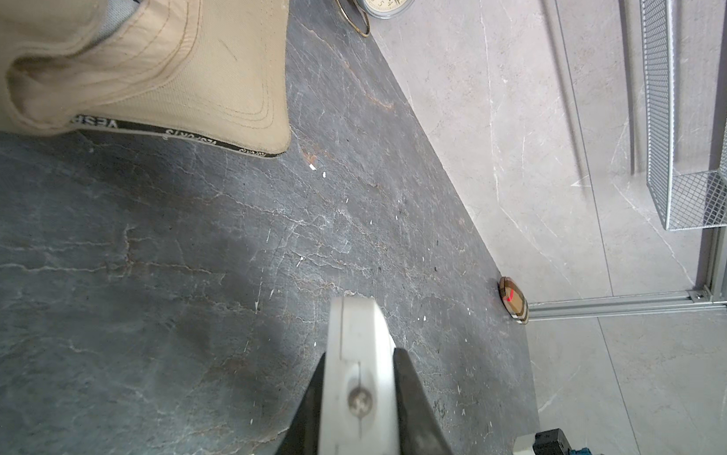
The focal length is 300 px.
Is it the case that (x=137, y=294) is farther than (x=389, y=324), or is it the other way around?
(x=389, y=324)

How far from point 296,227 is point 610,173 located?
0.602 metres

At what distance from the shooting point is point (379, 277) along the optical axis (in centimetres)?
29.3

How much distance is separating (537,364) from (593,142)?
623 mm

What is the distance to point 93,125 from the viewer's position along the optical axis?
94 mm

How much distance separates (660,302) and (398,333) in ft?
2.814

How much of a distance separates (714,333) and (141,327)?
3.554 feet

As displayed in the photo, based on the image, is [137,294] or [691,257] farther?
[691,257]

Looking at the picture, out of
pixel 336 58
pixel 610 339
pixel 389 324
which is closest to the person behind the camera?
pixel 389 324

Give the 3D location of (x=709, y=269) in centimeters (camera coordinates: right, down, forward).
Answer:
(76.5, 8.6, 65.3)

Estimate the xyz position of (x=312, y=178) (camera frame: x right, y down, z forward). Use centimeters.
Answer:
(-4.2, -3.8, 24.1)

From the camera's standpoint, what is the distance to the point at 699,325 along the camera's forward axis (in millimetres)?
714

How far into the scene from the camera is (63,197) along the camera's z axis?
0.118 metres

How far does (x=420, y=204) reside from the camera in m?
0.420

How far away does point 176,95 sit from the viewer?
12.6 cm

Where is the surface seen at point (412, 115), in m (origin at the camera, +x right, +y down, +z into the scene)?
(0.080, -0.172, 0.469)

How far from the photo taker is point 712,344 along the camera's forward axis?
68.8cm

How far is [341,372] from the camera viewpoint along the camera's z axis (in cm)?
7.1

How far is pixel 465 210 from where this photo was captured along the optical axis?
616mm

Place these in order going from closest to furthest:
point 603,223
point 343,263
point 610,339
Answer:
point 343,263
point 603,223
point 610,339

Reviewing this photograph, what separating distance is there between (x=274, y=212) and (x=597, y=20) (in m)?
0.476

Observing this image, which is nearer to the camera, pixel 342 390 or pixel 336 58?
pixel 342 390

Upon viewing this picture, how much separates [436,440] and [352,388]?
0.068ft
